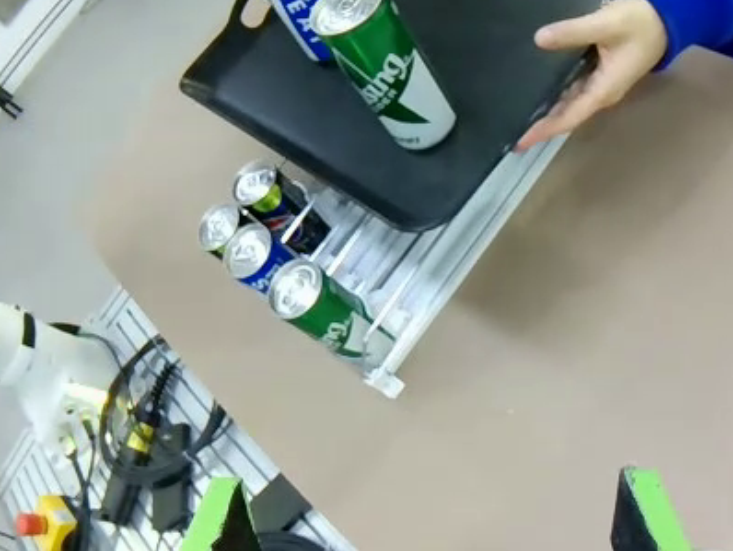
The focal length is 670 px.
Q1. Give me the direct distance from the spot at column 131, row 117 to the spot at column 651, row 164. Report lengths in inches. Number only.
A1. 107.1

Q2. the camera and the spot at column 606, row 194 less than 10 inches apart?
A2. No

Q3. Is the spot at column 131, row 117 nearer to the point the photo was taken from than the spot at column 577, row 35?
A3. No

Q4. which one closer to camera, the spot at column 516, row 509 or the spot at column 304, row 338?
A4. spot at column 516, row 509

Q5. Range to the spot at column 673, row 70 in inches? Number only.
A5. 23.8

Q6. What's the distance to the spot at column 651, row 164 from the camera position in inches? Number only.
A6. 22.7

